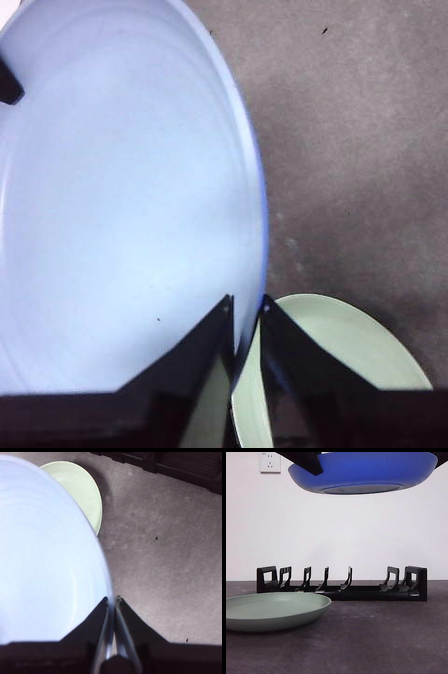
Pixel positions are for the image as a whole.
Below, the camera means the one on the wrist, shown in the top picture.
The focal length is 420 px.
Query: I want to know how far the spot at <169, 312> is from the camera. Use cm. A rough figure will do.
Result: 16
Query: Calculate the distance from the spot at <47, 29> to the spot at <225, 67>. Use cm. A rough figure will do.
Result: 9
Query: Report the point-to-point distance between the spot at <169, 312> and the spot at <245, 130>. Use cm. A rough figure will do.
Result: 8
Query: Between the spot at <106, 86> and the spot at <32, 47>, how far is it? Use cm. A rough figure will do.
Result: 4
